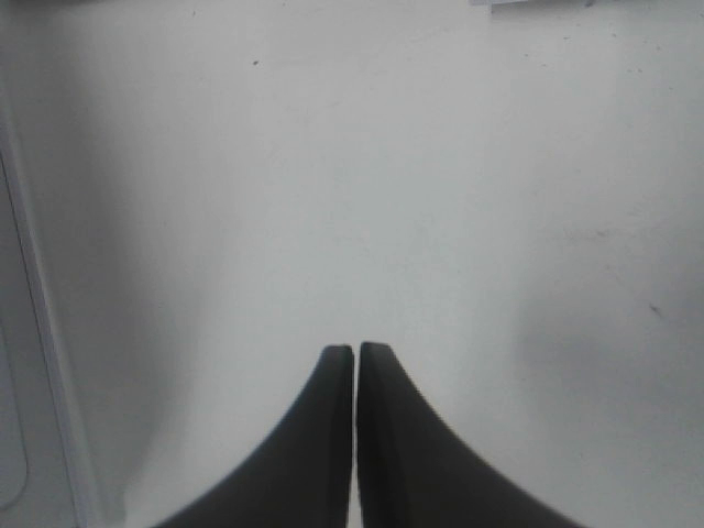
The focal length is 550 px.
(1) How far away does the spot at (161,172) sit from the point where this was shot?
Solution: ~30.0 centimetres
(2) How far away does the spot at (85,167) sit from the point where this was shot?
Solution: ~32.4 centimetres
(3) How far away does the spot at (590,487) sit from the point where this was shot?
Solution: ~20.0 centimetres
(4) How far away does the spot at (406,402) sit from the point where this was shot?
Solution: ~9.1 centimetres
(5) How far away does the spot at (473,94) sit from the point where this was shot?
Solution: ~23.6 centimetres
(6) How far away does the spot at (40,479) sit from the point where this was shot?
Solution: ~29.9 centimetres
